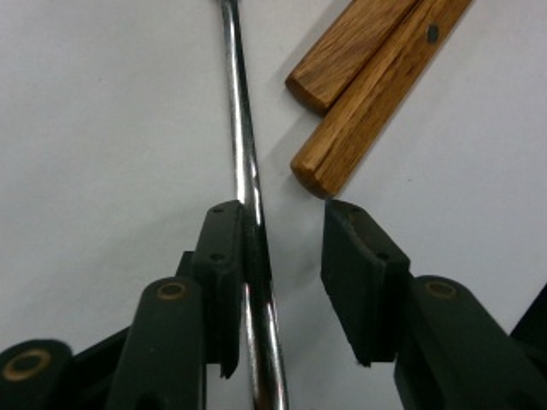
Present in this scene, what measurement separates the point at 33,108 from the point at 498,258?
155 mm

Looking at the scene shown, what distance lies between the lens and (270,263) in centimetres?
11.4

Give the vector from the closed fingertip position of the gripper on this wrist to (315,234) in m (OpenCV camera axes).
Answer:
(0.010, 0.002, 0.003)

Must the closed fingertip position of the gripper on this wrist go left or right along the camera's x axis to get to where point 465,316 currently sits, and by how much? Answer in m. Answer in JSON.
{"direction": "right", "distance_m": 0.029}

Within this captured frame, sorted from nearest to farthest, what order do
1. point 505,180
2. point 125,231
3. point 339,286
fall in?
1. point 339,286
2. point 125,231
3. point 505,180

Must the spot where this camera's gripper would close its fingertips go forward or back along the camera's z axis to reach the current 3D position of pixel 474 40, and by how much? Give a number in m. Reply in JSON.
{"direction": "forward", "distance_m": 0.019}

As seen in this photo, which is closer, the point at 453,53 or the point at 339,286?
the point at 339,286

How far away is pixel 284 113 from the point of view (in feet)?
0.391

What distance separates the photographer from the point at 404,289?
0.239 ft

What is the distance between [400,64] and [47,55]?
10.7 centimetres

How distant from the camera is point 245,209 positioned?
0.374 feet

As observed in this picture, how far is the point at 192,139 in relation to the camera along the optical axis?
11.4 cm

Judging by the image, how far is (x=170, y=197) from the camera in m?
0.111

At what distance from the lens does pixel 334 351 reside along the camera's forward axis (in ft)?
0.375

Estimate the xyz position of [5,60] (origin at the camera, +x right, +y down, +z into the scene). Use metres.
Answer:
(-0.081, -0.044, 0.108)

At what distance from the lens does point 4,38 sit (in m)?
0.108

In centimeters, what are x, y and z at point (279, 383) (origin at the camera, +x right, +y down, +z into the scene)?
(0.2, 5.3, 11.0)

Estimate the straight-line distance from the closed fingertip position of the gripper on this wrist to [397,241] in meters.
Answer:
0.037

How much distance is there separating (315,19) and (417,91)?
42mm

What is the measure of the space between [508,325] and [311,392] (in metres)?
0.068

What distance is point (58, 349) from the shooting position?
0.056 metres

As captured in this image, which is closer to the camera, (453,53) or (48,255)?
(48,255)

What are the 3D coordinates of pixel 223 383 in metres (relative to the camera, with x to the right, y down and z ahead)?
(-0.015, 0.053, 0.108)

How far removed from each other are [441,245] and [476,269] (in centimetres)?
1.4

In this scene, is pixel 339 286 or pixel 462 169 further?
pixel 462 169

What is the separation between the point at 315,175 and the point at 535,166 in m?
0.084

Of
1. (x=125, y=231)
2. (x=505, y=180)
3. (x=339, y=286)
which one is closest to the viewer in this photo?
(x=339, y=286)
